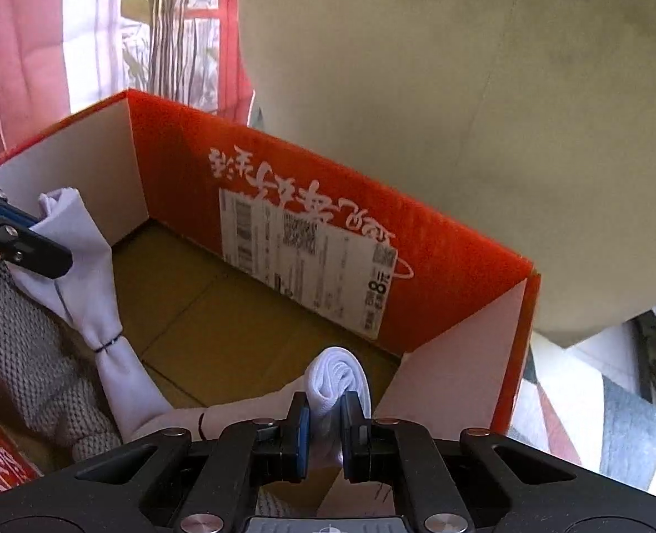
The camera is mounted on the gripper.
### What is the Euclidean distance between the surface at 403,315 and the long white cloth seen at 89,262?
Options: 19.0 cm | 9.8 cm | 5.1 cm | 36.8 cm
19.0 cm

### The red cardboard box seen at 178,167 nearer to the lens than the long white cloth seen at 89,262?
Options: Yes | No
No

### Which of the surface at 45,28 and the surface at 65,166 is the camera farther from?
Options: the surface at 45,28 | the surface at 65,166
the surface at 45,28

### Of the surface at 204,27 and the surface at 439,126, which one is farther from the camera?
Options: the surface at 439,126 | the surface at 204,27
the surface at 204,27

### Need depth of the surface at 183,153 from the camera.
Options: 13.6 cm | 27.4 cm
27.4 cm

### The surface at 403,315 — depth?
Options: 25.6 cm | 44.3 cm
25.6 cm

